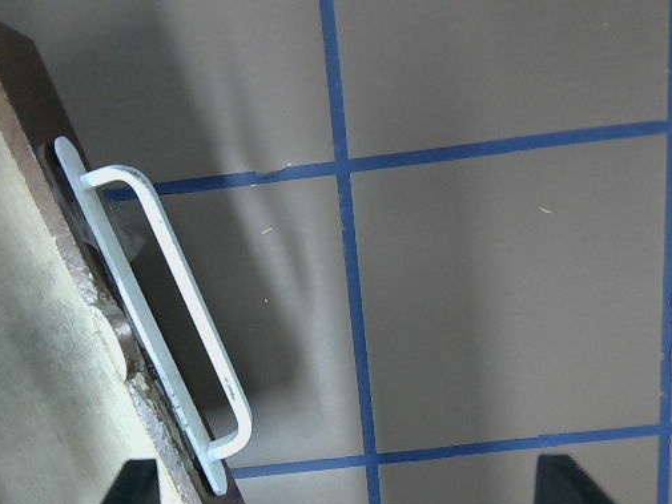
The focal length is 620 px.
Is the handle at (209, 451) left or right of the robot hand?
Left
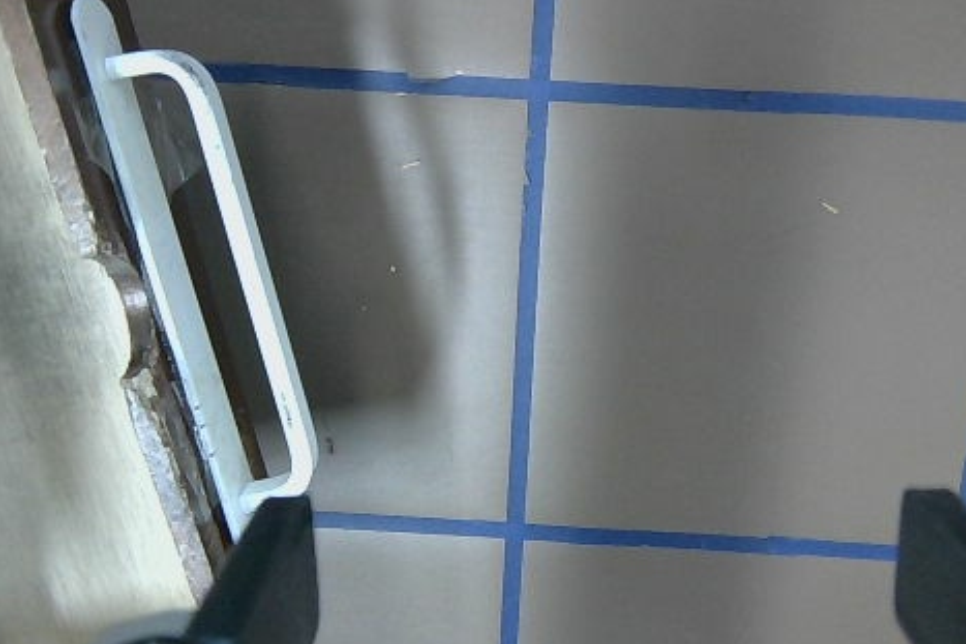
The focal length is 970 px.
Is the handle at (112, 67) left or right of the robot hand?
Left
